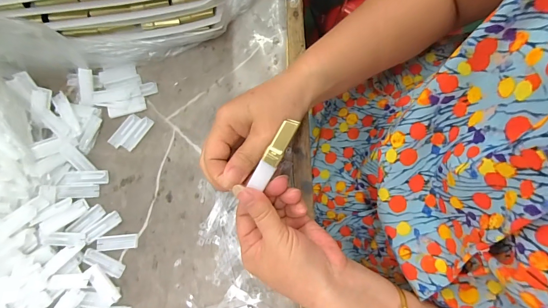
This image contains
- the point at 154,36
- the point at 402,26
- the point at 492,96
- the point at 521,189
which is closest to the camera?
the point at 521,189

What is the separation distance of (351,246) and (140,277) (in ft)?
0.753

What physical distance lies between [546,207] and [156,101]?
352mm

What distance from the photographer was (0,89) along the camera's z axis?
318 millimetres

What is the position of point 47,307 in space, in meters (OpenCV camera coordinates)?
(-0.211, 0.143, 0.298)

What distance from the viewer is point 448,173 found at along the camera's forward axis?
226mm

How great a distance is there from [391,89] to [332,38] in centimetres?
12.5

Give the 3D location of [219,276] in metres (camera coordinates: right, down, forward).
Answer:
(-0.055, 0.123, 0.320)

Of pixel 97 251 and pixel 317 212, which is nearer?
pixel 97 251

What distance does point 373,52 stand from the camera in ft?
1.008

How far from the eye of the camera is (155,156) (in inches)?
13.83

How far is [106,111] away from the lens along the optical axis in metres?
0.360

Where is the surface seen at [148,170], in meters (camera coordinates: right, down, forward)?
(-0.137, 0.018, 0.347)

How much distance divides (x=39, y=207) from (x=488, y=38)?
41.0 centimetres

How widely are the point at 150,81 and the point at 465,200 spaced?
33.3 cm

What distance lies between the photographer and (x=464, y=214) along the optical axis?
0.225 meters

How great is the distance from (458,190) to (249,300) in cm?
21.5

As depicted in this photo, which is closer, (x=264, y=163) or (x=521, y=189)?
(x=521, y=189)

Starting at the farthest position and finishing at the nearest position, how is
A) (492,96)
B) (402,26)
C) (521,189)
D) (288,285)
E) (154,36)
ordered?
1. (154,36)
2. (402,26)
3. (288,285)
4. (492,96)
5. (521,189)

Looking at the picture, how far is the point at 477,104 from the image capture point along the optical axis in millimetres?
222

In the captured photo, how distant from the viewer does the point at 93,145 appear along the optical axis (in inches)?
13.91

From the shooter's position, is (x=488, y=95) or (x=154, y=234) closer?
(x=488, y=95)

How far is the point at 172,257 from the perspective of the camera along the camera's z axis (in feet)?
1.078
